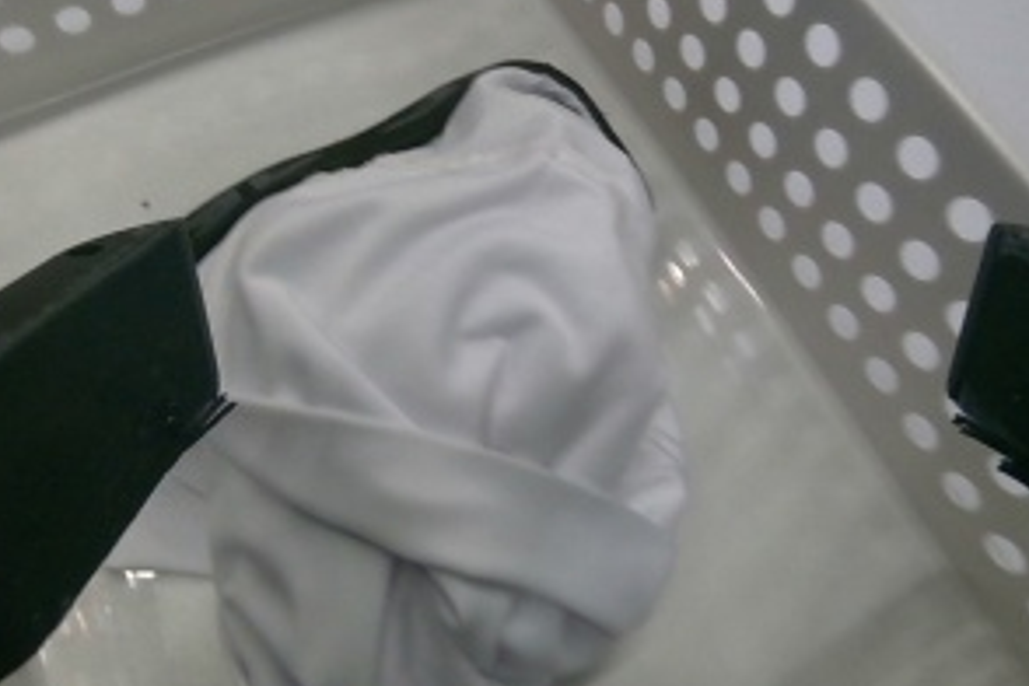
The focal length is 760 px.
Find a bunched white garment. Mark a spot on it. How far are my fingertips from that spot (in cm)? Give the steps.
Where the fingertips would meet: pixel (558, 285), depth ≈ 10.8 cm
Bunched white garment: pixel (460, 407), depth ≈ 12.0 cm
Ahead = object depth − fingertip depth = 12.0 − 10.8 = 1.2 cm
Right of the fingertips ≈ -1.5 cm
Down from the fingertips ≈ 1.9 cm
Total distance = √(ahead² + right² + down²) = √(1.2² + (-1.5)² + 1.9²) = 2.7 cm
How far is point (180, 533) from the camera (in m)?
0.166
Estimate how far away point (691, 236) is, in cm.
21.2
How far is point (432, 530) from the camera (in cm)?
11.3
